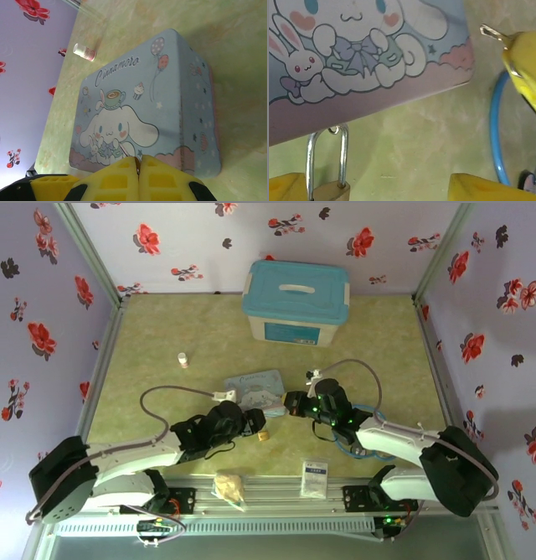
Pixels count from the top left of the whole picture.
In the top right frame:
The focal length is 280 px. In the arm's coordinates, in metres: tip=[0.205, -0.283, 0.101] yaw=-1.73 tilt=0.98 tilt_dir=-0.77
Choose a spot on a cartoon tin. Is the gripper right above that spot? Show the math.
Cartoon tin: at (289, 20)
Going straight down, the gripper lands at: (303, 162)
Gap right in the image ≈ -0.031 m
Gap up in the image ≈ 0.050 m
Image right, in the arm's axes = (cos(yaw), sin(yaw)) = (cos(-1.73), sin(-1.73)) = (-0.159, -0.987)
Image up, in the arm's axes = (-sin(yaw), cos(yaw)) = (0.987, -0.159)
Move = gap right · image right + gap up · image up = -0.031 · (-0.159, -0.987) + 0.050 · (0.987, -0.159) = (0.054, 0.023) m
Target = tip + move = (0.205, -0.283) + (0.054, 0.023) = (0.259, -0.260) m
Length of the move = √(0.054² + 0.023²) = 0.059 m
Lined up (within 0.02 m)? 0.059 ≥ 0.02, so no
